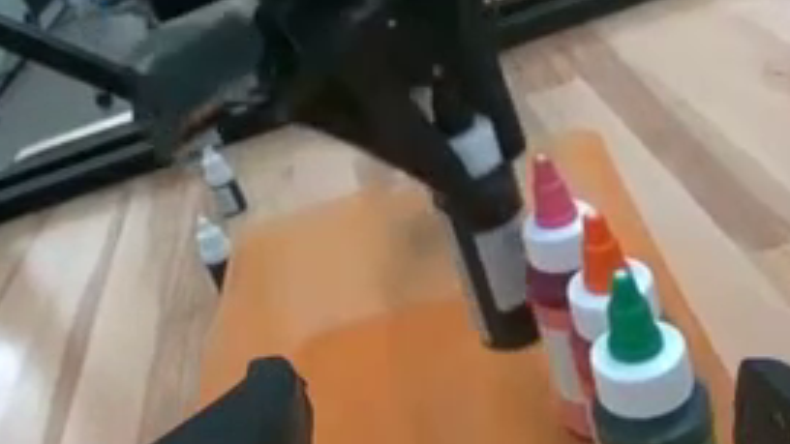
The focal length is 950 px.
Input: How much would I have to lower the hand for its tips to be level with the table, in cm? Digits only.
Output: 20.3
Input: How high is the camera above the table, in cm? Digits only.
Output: 27.6
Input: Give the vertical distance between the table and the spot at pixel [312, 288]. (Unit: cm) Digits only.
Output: 3.1
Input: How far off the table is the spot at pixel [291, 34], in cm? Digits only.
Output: 18.8
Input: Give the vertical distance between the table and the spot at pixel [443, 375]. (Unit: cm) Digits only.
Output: 0.0
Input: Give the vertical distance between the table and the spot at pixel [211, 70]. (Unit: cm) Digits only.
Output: 19.2
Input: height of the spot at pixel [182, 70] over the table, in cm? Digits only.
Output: 19.5
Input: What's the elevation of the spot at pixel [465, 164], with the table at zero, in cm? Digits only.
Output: 11.7
